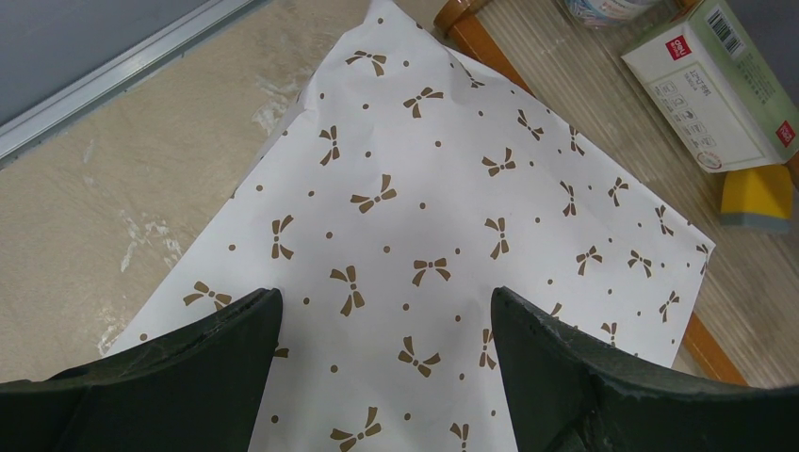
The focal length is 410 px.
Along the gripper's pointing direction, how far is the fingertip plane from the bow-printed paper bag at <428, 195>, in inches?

1.5 in

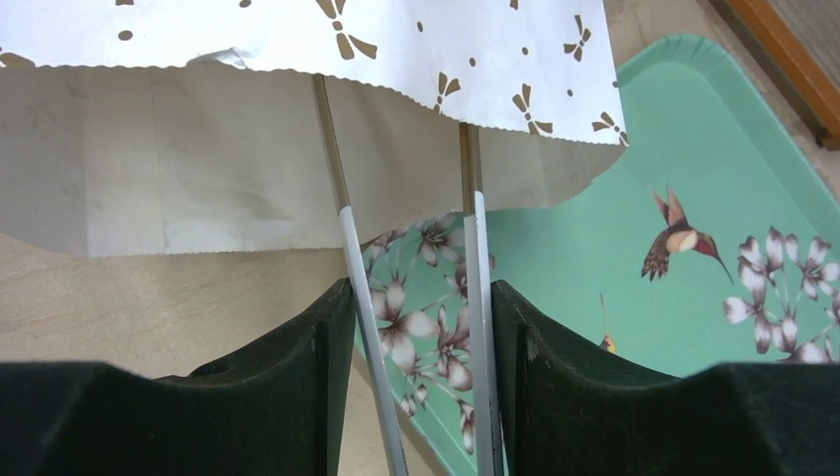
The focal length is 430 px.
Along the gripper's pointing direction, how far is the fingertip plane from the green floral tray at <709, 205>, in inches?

4.6 in

